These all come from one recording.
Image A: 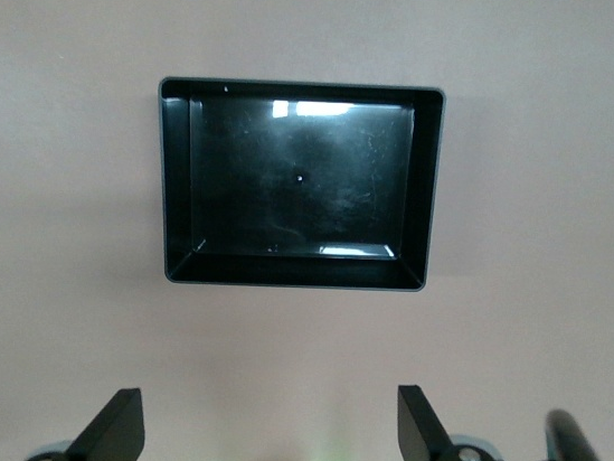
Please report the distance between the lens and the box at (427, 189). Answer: about 21.3 inches
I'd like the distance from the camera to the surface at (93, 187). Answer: about 24.0 inches
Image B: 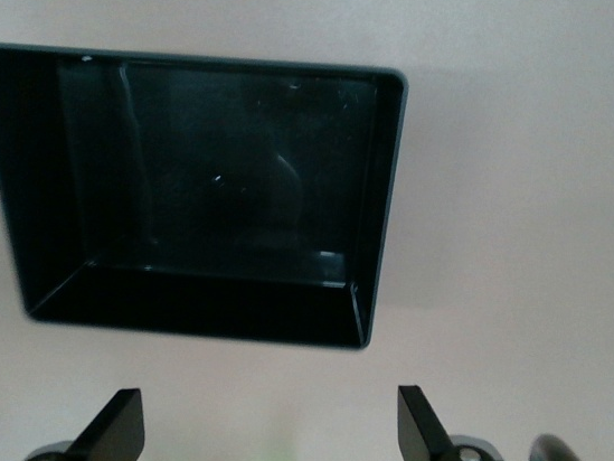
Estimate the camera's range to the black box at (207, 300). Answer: about 17.9 inches
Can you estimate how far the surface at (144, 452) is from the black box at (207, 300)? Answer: about 12.4 inches
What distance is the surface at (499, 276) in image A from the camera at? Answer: about 25.4 inches
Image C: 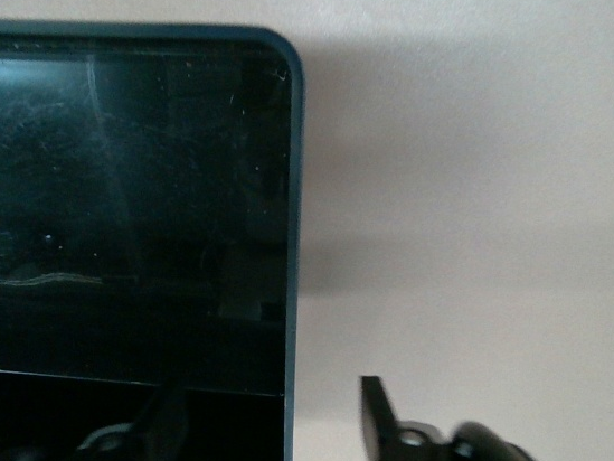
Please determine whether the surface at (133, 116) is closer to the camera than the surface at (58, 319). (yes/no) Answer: yes
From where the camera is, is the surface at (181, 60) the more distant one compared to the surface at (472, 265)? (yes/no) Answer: no
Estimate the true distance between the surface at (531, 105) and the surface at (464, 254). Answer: about 3.4 inches
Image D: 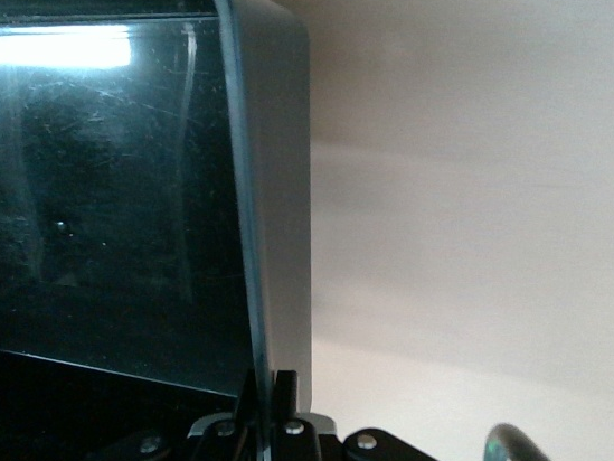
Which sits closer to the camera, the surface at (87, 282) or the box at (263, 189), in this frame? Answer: the box at (263, 189)
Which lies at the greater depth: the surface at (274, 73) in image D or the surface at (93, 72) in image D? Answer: the surface at (93, 72) in image D
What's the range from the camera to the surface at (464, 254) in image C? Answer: about 10.0 inches
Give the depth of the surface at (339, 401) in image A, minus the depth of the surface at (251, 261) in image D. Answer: 22.3 inches
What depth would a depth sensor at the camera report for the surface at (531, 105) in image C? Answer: about 8.7 inches
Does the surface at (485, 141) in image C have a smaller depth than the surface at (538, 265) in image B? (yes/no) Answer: yes
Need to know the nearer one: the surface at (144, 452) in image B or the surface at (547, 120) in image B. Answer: the surface at (547, 120) in image B
